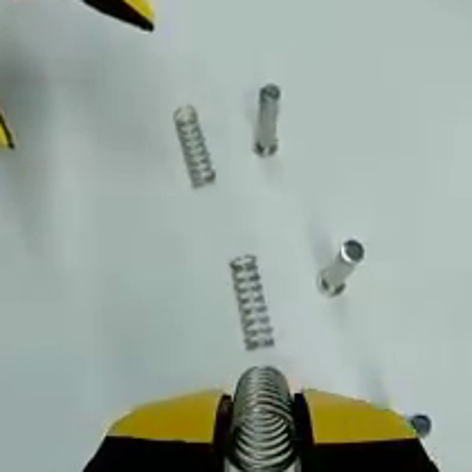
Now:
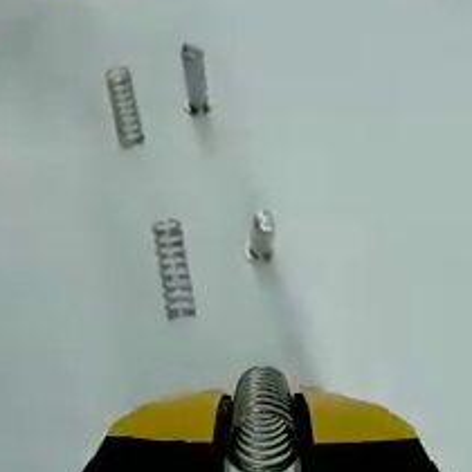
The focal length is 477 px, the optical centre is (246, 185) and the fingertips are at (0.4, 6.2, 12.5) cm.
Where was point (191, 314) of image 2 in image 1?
[270, 344]
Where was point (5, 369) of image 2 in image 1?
[76, 402]
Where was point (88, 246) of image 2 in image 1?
[164, 281]
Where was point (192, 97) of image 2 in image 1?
[259, 138]
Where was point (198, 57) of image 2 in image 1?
[275, 97]
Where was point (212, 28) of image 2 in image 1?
[274, 70]
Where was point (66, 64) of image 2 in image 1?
[134, 101]
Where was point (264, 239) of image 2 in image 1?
[344, 271]
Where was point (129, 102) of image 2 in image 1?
[197, 141]
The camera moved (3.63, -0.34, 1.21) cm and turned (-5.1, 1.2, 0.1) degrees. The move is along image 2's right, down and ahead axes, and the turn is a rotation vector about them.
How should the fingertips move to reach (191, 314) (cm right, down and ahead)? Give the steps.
Same point in image 1: (270, 344)
Lens distortion: small
With the camera's turn undone = (270, 344) rotated by (5.1, -1.2, -0.1) degrees = (260, 298)
Shift in x = 260 − 191 = 69 px
Pixels from centre = 260 − 246 = 14 px
Depth = (focal length × move right − pixels from centre × move ahead) ÷ shift = (477 × 3.63 − 14 × 1.21) ÷ 69 = (1731.51 − 16.94) ÷ 69 = 1714.57 ÷ 69 = 24.8 cm
Right of the camera ≈ -2.9 cm
Down from the camera ≈ 6.9 cm
Offset = (right, down, depth) − fingertips = (-2.9, 6.9, 24.8) − (0.4, 6.2, 12.5) = (-3.3, 0.7, 12.3) cm
Between the fingers? no
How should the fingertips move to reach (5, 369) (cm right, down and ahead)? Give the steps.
Same point in image 1: (76, 402)
Lens distortion: too large to triangulate
Depth by eye ≈ 22.8 cm
Right of the camera ≈ -13.5 cm
Down from the camera ≈ 10.3 cm
Offset = (right, down, depth) − fingertips = (-13.5, 10.3, 22.8) − (0.4, 6.2, 12.5) = (-13.9, 4.1, 10.3) cm
Between the fingers? no
